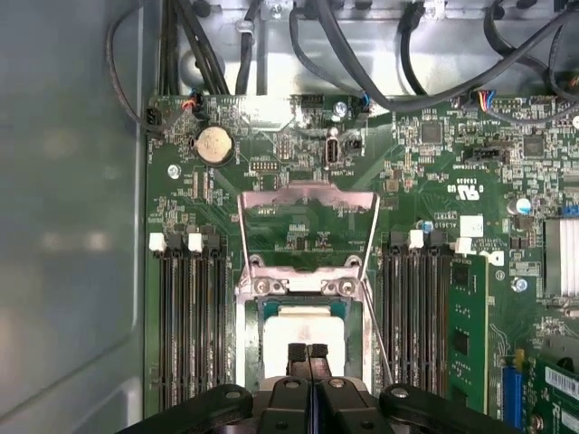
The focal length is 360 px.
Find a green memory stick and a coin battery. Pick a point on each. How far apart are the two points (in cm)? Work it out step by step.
Green memory stick: at (466, 335), depth: about 17.7 cm
Coin battery: at (214, 144), depth: about 19.8 cm
Difference in the image plane: about 16.3 cm
Depth difference = 19.8 - 17.7 = 2.1 cm
Distance = sqrt(difference in the image plane^2 + depth difference^2) = sqrt(16.3^2 + 2.1^2) = 16.4 cm
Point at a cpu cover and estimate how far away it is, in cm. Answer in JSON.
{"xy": [308, 192], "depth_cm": 20.1}
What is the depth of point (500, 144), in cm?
19.9
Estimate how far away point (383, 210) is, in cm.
20.2
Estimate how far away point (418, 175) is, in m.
0.202
